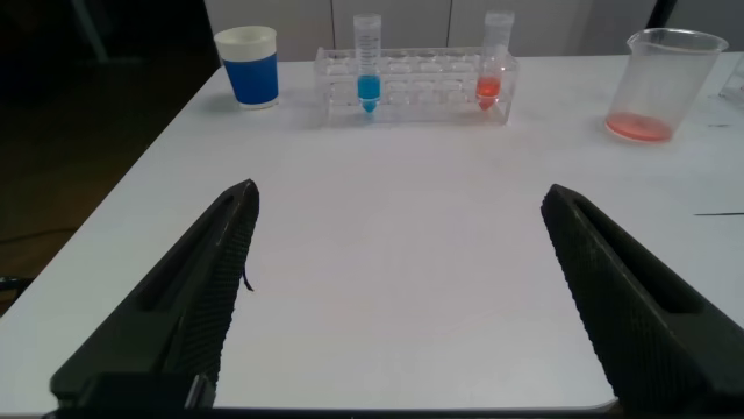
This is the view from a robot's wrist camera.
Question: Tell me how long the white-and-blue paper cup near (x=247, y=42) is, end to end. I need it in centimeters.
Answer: 10.7 cm.

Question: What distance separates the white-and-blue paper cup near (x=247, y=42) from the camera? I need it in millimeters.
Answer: 453 mm.

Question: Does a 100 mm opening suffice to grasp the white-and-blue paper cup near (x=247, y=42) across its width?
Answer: Yes.

